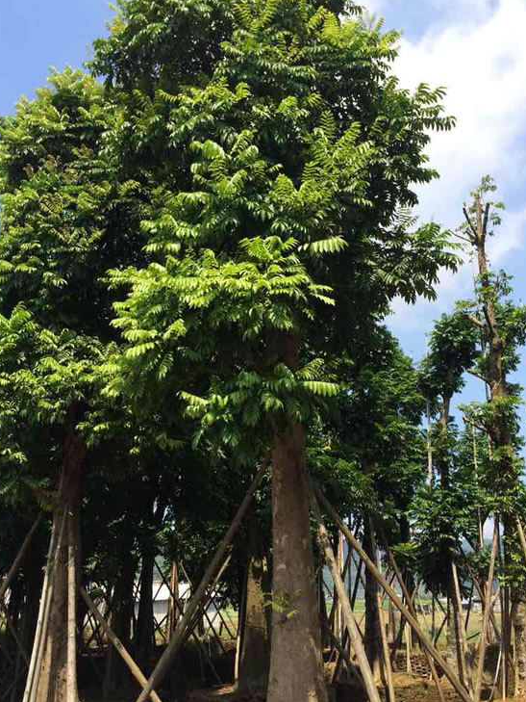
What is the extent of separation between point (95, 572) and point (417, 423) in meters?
10.7

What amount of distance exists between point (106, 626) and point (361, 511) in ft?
22.8

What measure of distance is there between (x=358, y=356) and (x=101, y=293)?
7.02 m

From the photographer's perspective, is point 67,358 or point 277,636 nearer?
point 277,636

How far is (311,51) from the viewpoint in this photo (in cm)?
1005

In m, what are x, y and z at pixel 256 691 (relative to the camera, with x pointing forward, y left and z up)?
(13.15, 0.14, -6.94)

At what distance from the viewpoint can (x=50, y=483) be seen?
513 inches

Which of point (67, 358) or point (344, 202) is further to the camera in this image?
point (67, 358)

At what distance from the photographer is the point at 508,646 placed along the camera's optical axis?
1286 centimetres

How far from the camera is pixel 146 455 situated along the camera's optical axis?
1253 cm

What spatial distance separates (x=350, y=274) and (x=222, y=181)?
2.65 meters

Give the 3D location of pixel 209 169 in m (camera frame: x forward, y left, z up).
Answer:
(8.94, 0.75, 2.52)

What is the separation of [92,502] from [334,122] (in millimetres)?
11222

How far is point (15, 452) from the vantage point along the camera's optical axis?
1120 centimetres

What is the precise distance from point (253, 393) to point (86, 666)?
16506 millimetres

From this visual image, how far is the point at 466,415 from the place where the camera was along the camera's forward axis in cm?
1397

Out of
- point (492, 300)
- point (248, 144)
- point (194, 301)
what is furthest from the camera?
point (492, 300)

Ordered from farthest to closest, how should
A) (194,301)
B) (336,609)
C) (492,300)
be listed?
(336,609)
(492,300)
(194,301)

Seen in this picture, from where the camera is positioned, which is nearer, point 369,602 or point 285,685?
point 285,685

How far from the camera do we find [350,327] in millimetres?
10940

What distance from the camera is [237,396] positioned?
807 centimetres

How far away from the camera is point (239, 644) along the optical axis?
651 inches

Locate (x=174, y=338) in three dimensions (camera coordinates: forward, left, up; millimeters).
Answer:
(8422, 1157, 163)
